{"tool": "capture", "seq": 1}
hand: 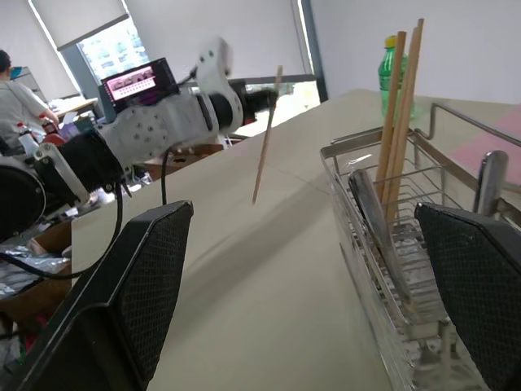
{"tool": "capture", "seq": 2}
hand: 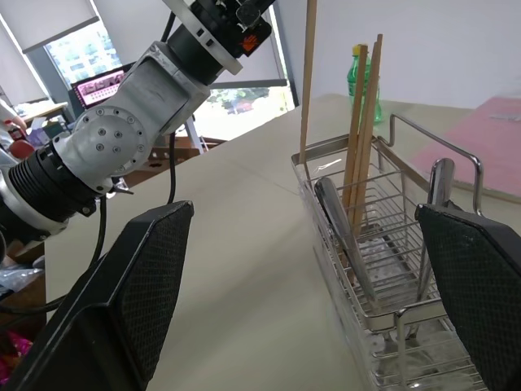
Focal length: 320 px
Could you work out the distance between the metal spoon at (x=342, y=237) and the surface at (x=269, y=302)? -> 181 millimetres
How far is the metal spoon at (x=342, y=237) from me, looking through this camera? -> 204 millimetres
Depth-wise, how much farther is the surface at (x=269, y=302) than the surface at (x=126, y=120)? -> 117 millimetres
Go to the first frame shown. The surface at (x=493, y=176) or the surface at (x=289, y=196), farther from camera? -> the surface at (x=289, y=196)
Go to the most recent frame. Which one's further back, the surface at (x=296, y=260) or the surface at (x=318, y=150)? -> the surface at (x=296, y=260)
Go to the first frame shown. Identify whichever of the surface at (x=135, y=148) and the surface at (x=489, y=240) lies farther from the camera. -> the surface at (x=135, y=148)
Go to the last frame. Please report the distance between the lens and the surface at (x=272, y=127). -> 829 millimetres
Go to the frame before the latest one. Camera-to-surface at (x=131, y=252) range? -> 66 millimetres
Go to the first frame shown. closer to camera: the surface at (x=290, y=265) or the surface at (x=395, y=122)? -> the surface at (x=395, y=122)
